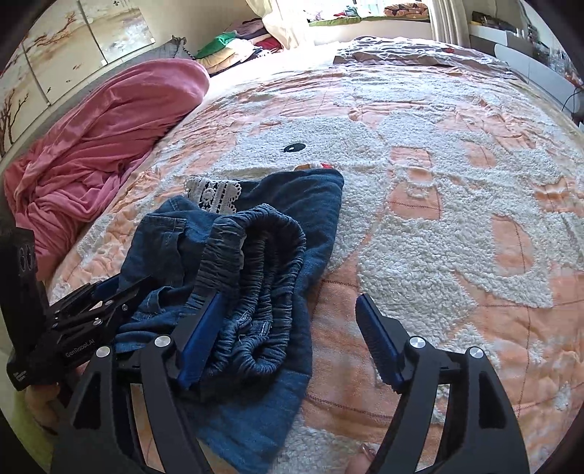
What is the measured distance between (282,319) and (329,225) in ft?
0.23

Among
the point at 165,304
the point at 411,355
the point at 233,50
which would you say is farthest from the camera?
the point at 233,50

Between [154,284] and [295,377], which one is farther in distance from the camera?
[154,284]

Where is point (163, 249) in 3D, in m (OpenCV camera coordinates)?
(-0.094, 0.007, 0.148)

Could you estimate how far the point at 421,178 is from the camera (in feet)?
0.57

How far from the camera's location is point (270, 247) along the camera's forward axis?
12.9cm

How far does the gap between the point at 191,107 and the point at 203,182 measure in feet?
2.42

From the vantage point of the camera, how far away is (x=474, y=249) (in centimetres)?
12.3

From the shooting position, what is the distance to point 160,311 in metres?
0.12

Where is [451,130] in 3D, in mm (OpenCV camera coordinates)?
(206, -140, 204)

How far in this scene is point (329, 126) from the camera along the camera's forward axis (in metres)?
0.28

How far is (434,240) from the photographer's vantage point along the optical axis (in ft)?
0.45

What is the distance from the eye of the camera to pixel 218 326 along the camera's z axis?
0.324 feet

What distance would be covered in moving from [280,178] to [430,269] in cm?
13.4

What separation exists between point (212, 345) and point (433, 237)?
0.520 ft

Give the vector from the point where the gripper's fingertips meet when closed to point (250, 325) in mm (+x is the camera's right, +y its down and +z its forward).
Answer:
(-21, 8, -21)

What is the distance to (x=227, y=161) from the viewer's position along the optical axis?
0.31 metres

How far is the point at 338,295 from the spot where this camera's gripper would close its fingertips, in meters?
0.03

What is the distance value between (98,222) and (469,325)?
0.59 metres

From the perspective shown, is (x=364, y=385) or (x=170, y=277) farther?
(x=170, y=277)

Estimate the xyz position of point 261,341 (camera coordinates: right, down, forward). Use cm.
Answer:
(-1.4, 5.1, 10.5)

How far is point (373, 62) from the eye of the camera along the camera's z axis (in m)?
0.47

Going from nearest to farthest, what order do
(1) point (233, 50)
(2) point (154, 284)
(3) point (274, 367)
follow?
(3) point (274, 367)
(2) point (154, 284)
(1) point (233, 50)

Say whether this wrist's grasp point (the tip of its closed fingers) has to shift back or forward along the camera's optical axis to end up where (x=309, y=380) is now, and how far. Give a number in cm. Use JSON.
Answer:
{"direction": "back", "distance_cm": 2.5}

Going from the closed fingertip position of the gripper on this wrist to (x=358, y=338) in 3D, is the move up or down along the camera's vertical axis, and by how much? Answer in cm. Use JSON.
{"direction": "down", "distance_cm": 2.3}

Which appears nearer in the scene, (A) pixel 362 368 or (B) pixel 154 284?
(A) pixel 362 368
